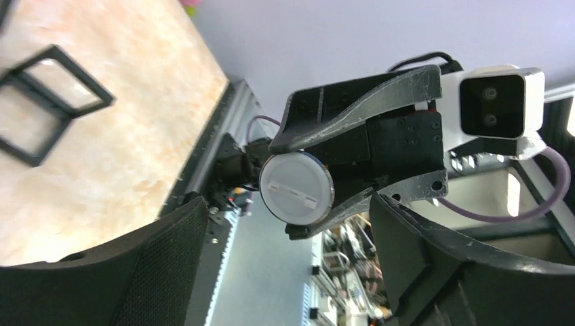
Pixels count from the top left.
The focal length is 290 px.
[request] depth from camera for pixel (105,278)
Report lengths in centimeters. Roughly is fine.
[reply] 6 centimeters
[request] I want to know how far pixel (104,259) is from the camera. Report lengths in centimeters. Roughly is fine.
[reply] 7 centimeters
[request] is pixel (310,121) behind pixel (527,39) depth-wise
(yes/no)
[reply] no
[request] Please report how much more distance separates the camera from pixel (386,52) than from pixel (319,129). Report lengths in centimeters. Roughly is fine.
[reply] 54 centimeters
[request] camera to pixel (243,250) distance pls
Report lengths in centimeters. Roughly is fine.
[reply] 59 centimeters
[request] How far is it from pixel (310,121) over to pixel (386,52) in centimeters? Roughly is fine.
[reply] 61 centimeters
